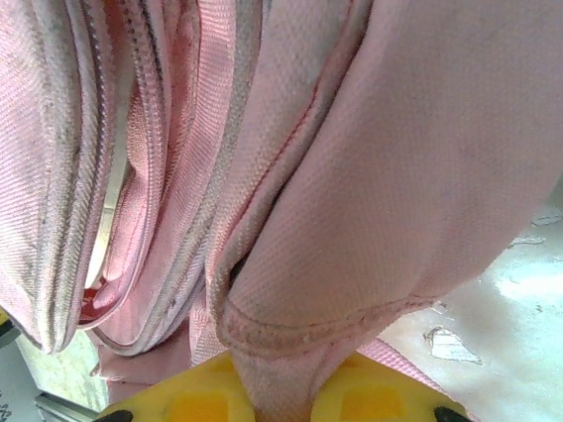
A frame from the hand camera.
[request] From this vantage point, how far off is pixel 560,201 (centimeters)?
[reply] 10.4 cm
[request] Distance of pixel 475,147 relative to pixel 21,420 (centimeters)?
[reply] 77.2 cm
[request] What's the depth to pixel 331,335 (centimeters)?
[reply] 6.8 cm
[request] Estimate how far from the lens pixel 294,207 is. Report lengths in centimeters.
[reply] 6.2 cm
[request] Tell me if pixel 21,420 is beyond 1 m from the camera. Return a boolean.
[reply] false
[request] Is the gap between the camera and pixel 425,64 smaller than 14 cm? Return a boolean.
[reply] true
